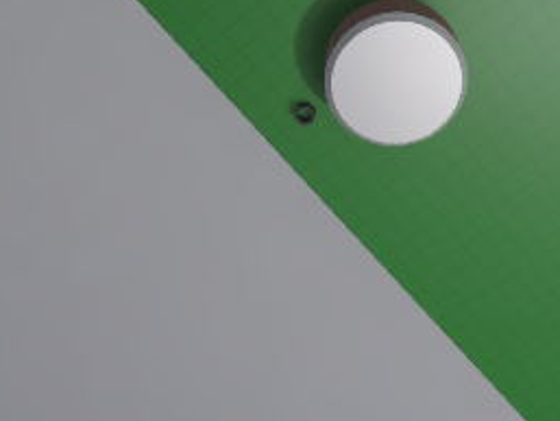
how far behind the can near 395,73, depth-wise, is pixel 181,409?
109.9 centimetres
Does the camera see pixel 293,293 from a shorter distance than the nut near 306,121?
no
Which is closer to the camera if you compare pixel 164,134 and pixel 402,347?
pixel 164,134
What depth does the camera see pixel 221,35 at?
48.6 centimetres
